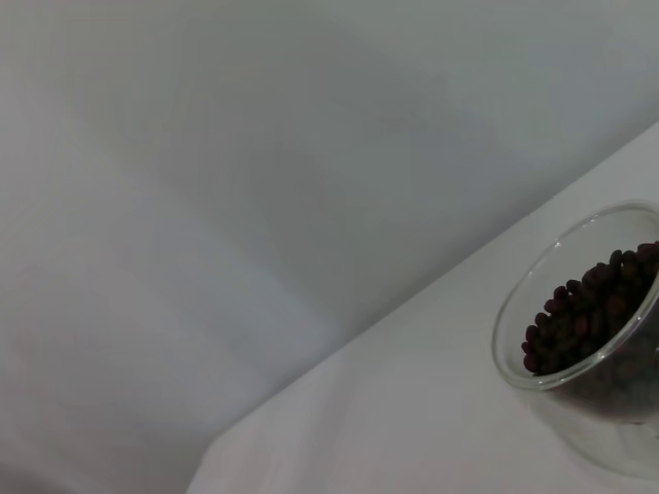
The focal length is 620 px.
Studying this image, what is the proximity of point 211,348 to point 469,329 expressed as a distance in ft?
1.272

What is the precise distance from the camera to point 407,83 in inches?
19.46

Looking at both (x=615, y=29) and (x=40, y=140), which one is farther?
(x=40, y=140)

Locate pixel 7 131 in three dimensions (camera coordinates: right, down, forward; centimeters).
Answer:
(-33.1, -11.8, 63.4)

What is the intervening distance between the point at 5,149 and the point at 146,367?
323 mm

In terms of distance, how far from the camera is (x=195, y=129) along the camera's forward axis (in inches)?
22.71

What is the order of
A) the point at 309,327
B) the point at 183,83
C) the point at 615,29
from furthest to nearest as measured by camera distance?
the point at 309,327, the point at 183,83, the point at 615,29

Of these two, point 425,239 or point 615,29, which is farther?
point 425,239

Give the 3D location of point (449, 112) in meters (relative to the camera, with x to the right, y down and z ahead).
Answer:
(0.090, -0.109, 0.499)

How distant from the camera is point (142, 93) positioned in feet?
1.864

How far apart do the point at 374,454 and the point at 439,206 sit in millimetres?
219

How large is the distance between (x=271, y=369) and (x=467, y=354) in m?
0.361

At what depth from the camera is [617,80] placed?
0.449 meters

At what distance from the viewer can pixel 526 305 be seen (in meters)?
0.281

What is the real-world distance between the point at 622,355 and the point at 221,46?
1.364 ft

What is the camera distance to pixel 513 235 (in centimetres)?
51.2

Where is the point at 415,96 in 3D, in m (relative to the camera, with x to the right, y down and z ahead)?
(0.063, -0.122, 0.498)

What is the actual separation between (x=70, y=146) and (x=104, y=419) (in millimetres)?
470

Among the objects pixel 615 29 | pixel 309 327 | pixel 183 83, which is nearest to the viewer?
pixel 615 29

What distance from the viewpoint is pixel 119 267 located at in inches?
28.13

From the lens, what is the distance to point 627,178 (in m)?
0.423

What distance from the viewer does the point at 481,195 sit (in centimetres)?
53.7
